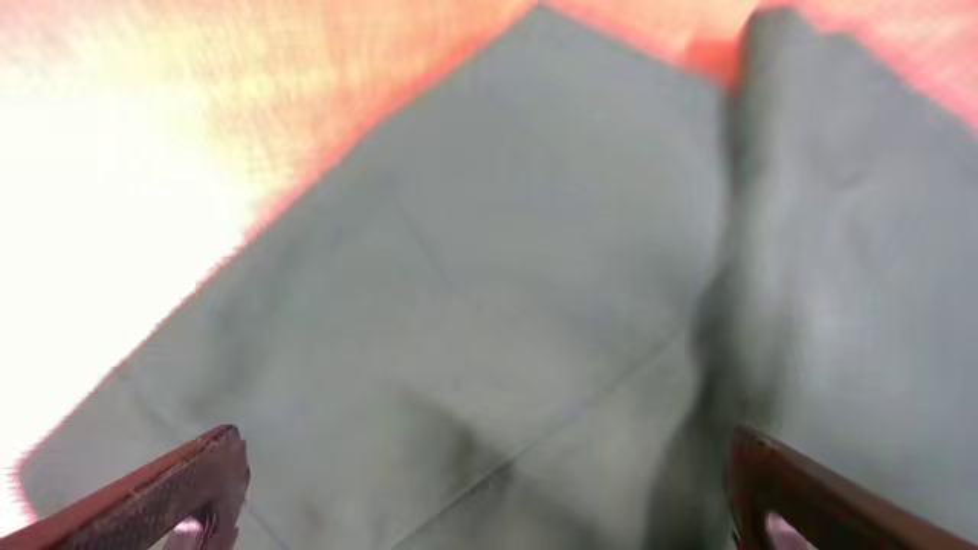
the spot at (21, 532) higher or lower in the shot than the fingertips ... lower
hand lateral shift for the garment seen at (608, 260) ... 5.0 centimeters to the right
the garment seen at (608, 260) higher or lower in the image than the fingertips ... higher
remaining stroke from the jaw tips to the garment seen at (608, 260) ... 11.8 centimeters
